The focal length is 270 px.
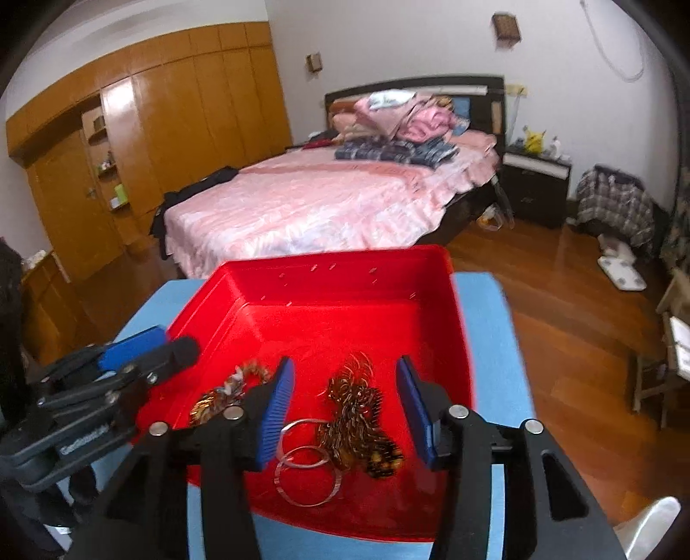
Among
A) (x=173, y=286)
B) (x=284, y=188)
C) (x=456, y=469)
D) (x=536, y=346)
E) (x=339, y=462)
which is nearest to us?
(x=456, y=469)

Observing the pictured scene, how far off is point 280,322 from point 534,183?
1769 millimetres

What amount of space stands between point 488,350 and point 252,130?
3.576m

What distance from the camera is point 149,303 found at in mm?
388

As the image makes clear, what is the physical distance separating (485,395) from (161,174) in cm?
326.3

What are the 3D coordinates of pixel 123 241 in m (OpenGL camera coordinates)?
(-2.591, 0.610, -2.252)

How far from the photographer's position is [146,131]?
5.997ft

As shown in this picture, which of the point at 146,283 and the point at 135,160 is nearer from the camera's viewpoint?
the point at 146,283

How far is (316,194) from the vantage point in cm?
85.2

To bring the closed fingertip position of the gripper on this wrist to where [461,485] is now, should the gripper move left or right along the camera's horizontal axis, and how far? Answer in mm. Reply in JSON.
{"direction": "right", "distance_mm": 26}

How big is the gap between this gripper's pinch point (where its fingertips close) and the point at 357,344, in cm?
12.4

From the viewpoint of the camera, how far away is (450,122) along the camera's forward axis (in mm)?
1009

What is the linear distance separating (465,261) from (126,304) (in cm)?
232.0

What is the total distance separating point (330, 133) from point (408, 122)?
1.539 meters

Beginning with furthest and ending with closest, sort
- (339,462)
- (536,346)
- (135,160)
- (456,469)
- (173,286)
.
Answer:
(135,160), (536,346), (173,286), (339,462), (456,469)

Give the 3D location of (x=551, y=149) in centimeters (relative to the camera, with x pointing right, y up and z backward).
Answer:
(132.3, 93.0, -111.6)

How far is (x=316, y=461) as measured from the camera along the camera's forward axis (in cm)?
16.7

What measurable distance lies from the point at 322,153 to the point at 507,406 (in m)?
1.876

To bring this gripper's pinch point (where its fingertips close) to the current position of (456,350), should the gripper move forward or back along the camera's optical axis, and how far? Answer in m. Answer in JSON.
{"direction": "forward", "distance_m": 0.030}

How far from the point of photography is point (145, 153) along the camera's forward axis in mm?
1943

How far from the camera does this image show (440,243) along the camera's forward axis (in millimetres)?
1262

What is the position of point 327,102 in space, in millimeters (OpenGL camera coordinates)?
(-196, 2170, -2424)

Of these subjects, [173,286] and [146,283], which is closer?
[173,286]

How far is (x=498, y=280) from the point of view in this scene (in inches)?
41.34

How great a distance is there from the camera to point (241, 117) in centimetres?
257.8

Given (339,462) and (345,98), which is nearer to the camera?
(339,462)

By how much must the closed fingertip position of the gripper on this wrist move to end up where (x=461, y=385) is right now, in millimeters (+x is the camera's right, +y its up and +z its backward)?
(67, -17, -9)
